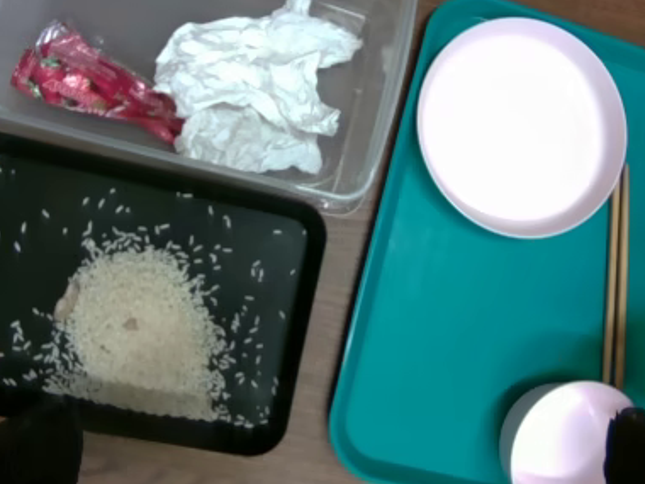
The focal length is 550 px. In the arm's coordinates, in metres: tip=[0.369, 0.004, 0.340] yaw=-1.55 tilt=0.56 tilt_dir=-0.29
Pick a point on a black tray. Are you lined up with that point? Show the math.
Black tray: pixel (11, 175)
Going straight down, the gripper lands at: (262, 310)
Error right in the image ≈ -0.188 m
Error up in the image ≈ 0.101 m
Image right, in the arm's axes = (cos(yaw), sin(yaw)) = (cos(-1.55), sin(-1.55)) = (0.021, -1.000)
Image up, in the arm's axes = (-sin(yaw), cos(yaw)) = (1.000, 0.021)
Move = error right × image right + error up × image up = -0.188 × (0.021, -1.000) + 0.101 × (1.000, 0.021) = (0.097, 0.190) m
Goal = tip + move = (0.369, 0.004) + (0.097, 0.190) = (0.466, 0.194) m
Length of the move = √(0.097² + 0.190²) = 0.213 m
Lined up (within 0.02 m)? 0.213 ≥ 0.02, so no
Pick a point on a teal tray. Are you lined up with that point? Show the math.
Teal tray: pixel (477, 311)
Going straight down, the gripper lands at: (262, 310)
Error right in the image ≈ 0.179 m
Error up in the image ≈ -0.002 m
Image right, in the arm's axes = (cos(yaw), sin(yaw)) = (cos(-1.55), sin(-1.55)) = (0.021, -1.000)
Image up, in the arm's axes = (-sin(yaw), cos(yaw)) = (1.000, 0.021)
Move = error right × image right + error up × image up = 0.179 × (0.021, -1.000) + (-0.002) × (1.000, 0.021) = (0.002, -0.179) m
Goal = tip + move = (0.369, 0.004) + (0.002, -0.179) = (0.371, -0.175) m
Length of the move = √(0.002² + (-0.179)²) = 0.179 m
Lined up (within 0.02 m)? 0.179 ≥ 0.02, so no
